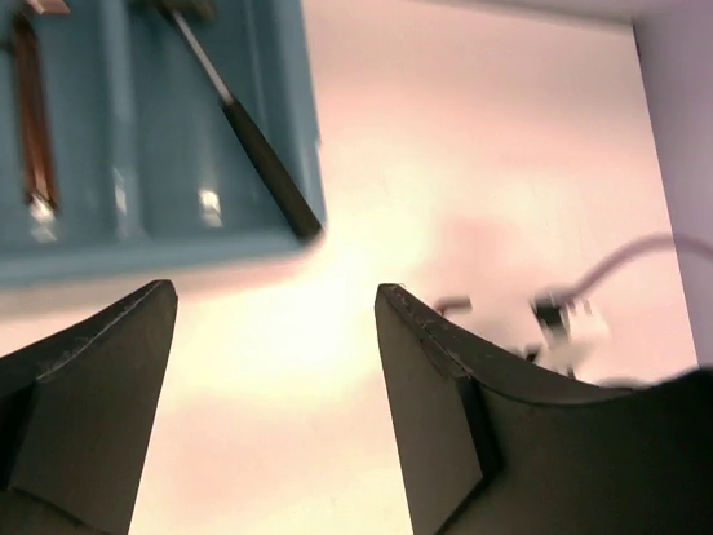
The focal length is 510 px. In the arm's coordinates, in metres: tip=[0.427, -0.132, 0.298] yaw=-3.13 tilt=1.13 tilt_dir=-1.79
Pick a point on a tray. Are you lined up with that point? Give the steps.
Tray: pixel (163, 193)
Going straight down, the gripper lands at: (132, 314)
Error right in the picture ≈ 0.015 m
Error up in the picture ≈ 0.095 m
Picture right, in the arm's axes = (cos(yaw), sin(yaw)) = (cos(-3.13), sin(-3.13)) = (-1.000, -0.012)
Picture up, in the arm's axes = (-sin(yaw), cos(yaw)) = (0.012, -1.000)
Move = error right × picture right + error up × picture up = 0.015 × (-1.000, -0.012) + 0.095 × (0.012, -1.000) = (-0.014, -0.095) m
Goal = tip + move = (0.427, -0.132) + (-0.014, -0.095) = (0.413, -0.227) m
Distance to move = √((-0.014)² + (-0.095)²) = 0.096 m
Lined up (within 0.02 m)? 0.096 ≥ 0.02, so no
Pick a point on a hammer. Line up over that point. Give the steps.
Hammer: pixel (172, 5)
Going straight down, the gripper lands at: (132, 314)
Error right in the picture ≈ 0.007 m
Error up in the picture ≈ 0.241 m
Picture right, in the arm's axes = (cos(yaw), sin(yaw)) = (cos(-3.13), sin(-3.13)) = (-1.000, -0.012)
Picture up, in the arm's axes = (-sin(yaw), cos(yaw)) = (0.012, -1.000)
Move = error right × picture right + error up × picture up = 0.007 × (-1.000, -0.012) + 0.241 × (0.012, -1.000) = (-0.004, -0.241) m
Goal = tip + move = (0.427, -0.132) + (-0.004, -0.241) = (0.423, -0.373) m
Distance to move = √((-0.004)² + (-0.241)²) = 0.241 m
Lined up before moving (within 0.02 m)? 0.241 ≥ 0.02, so no
